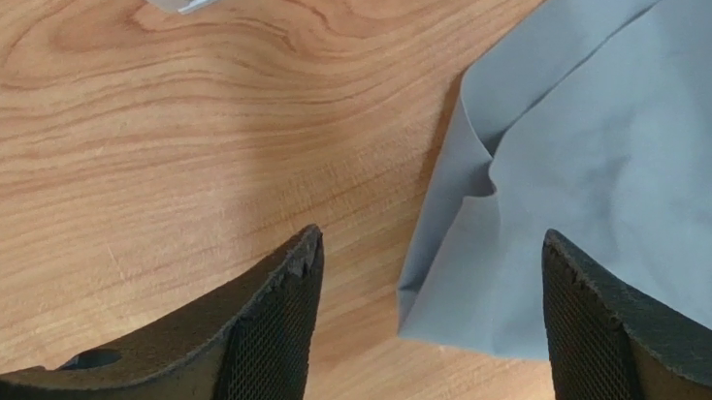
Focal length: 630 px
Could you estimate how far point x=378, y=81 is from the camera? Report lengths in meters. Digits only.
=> 0.186
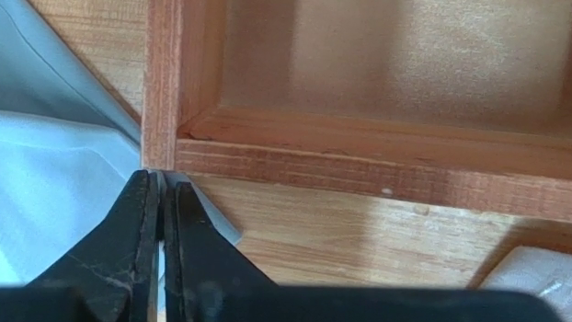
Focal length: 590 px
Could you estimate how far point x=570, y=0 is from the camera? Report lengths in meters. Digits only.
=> 0.139
